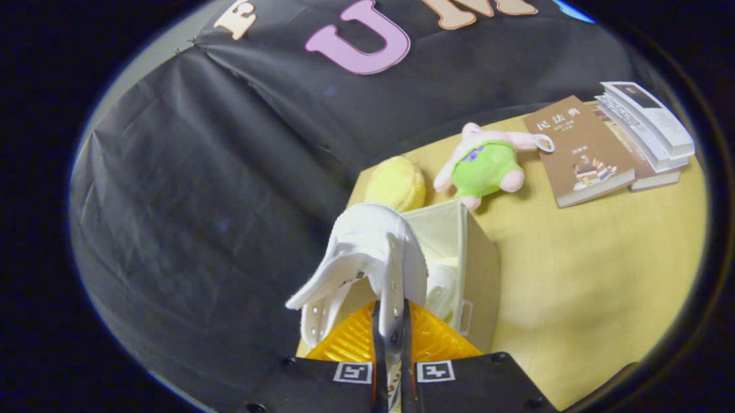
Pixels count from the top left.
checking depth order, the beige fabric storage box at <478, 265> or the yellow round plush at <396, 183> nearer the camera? The beige fabric storage box, I think.
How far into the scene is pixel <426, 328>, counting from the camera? Looks like 9.8 cm.
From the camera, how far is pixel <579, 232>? It's roughly 22.1 cm from the lens.
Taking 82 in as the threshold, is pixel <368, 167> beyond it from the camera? Nope
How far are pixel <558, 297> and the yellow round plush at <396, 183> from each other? Roughly 42.1 cm.
